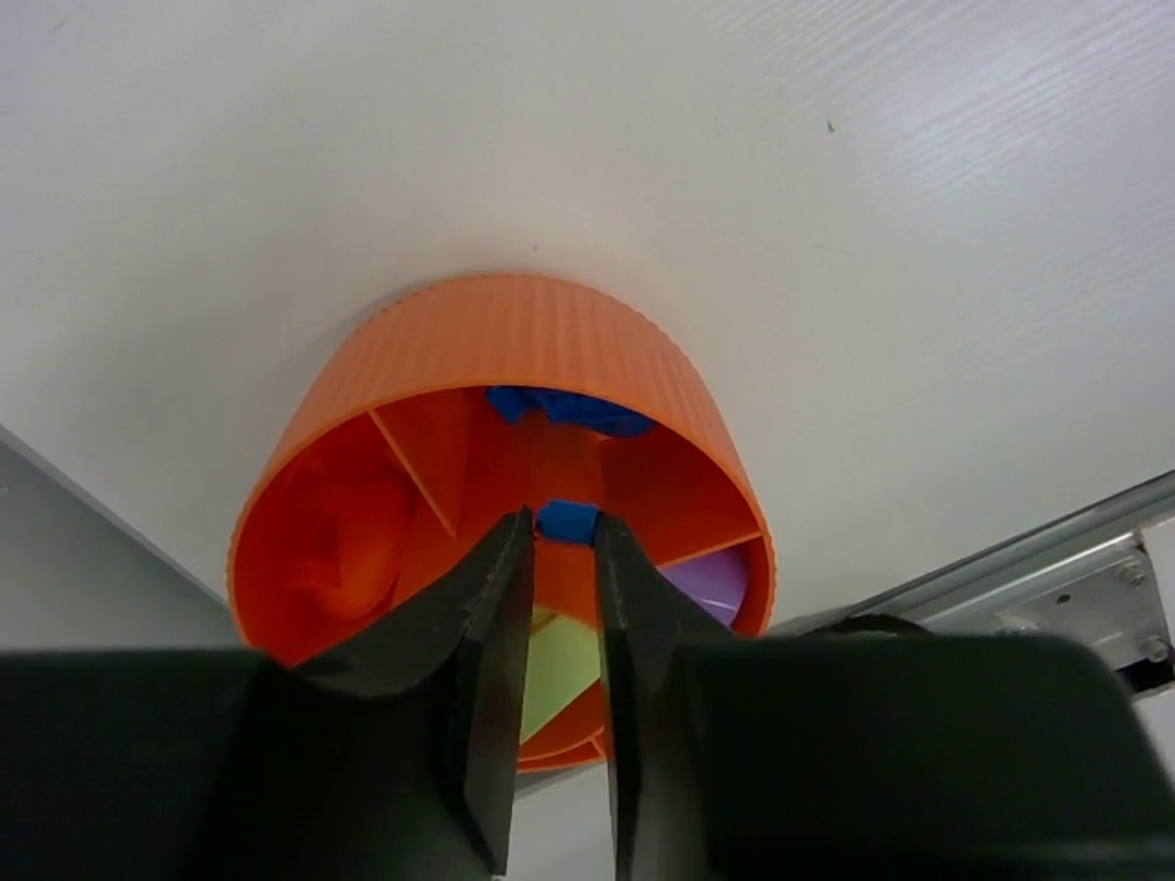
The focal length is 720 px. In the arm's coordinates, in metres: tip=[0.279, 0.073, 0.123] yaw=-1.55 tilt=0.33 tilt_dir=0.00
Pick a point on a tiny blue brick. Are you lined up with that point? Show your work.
Tiny blue brick: at (564, 522)
Spot straight below the gripper: (561, 530)
Offset right in the picture ≈ 0.001 m
Offset up in the picture ≈ 0.005 m
Picture right, in the arm's axes = (cos(yaw), sin(yaw)) = (cos(-1.55), sin(-1.55)) = (0.021, -1.000)
Picture up, in the arm's axes = (-sin(yaw), cos(yaw)) = (1.000, 0.021)
Move = offset right · picture right + offset up · picture up = 0.001 · (0.021, -1.000) + 0.005 · (1.000, 0.021) = (0.005, -0.001) m
Goal = tip + move = (0.279, 0.073) + (0.005, -0.001) = (0.284, 0.072) m
Distance to move = √(0.005² + (-0.001)²) = 0.005 m
Lined up (within 0.02 m)? 0.005 < 0.02, so yes
